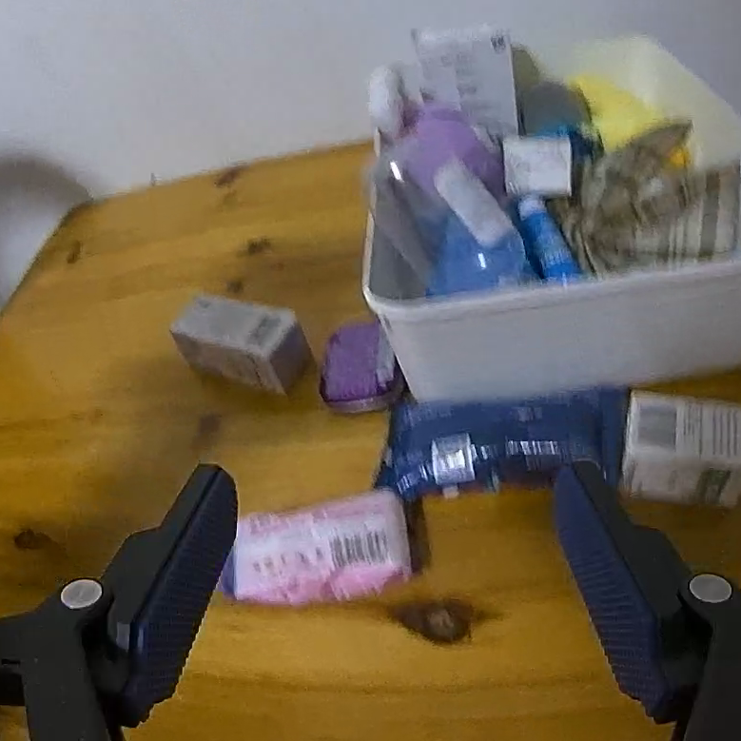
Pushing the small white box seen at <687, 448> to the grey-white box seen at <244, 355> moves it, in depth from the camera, farther
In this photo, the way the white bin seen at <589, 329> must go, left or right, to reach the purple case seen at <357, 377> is left.
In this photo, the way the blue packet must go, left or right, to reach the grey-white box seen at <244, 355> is left.
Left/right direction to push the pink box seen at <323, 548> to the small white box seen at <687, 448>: right.
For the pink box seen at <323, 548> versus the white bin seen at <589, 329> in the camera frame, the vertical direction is down.
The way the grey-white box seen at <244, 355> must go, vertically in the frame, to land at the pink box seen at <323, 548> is down.
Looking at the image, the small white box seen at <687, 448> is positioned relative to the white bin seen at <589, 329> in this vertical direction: down.
